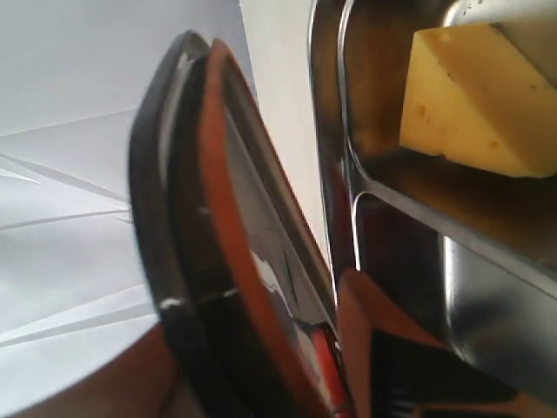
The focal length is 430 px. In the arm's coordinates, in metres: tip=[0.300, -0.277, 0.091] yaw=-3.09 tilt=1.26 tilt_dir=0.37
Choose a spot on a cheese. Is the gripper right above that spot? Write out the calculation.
Cheese: pixel (480, 108)
Going straight down, the gripper lands at: (468, 253)
Offset right in the image ≈ -0.028 m (measured in the arm's xy plane; from this camera angle, the point appears right of the landing spot)
Offset up in the image ≈ 0.034 m
Image right, in the arm's axes = (cos(yaw), sin(yaw)) = (cos(-3.09), sin(-3.09)) = (-0.999, -0.052)
Image up, in the arm's axes = (-sin(yaw), cos(yaw)) = (0.052, -0.999)
Move = offset right × image right + offset up × image up = -0.028 × (-0.999, -0.052) + 0.034 × (0.052, -0.999) = (0.030, -0.033) m
New position = tip + move = (0.300, -0.277) + (0.030, -0.033) = (0.330, -0.310) m
Length of the move = √(0.030² + (-0.033)²) = 0.045 m
Lined up (within 0.02 m)? 0.045 ≥ 0.02, so no
